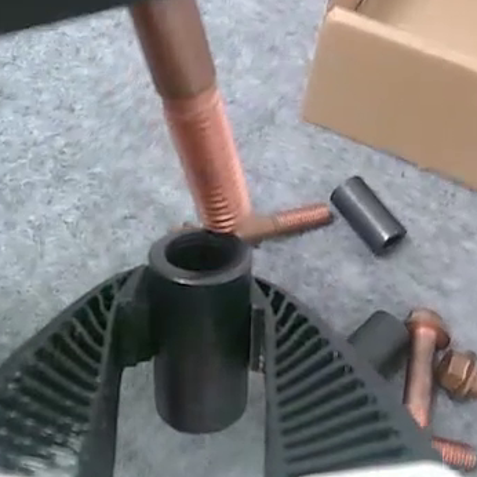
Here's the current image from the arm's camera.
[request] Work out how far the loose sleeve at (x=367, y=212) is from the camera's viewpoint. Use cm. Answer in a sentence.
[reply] Along the camera's viewing axis, the loose sleeve at (x=367, y=212) is 27.6 cm out.
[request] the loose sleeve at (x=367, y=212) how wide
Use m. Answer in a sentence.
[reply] The span of the loose sleeve at (x=367, y=212) from edge to edge is 0.018 m.
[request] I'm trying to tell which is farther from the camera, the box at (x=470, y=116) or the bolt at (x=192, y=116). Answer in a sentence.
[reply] Checking the box at (x=470, y=116) against the bolt at (x=192, y=116), the farther from the camera turns out to be the box.
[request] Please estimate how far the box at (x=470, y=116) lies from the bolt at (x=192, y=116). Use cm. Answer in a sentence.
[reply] As the crow flies, the box at (x=470, y=116) to the bolt at (x=192, y=116) is 18.7 cm.
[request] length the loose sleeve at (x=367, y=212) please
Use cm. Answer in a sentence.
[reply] In the real world, the longest dimension of the loose sleeve at (x=367, y=212) is about 3.6 cm.
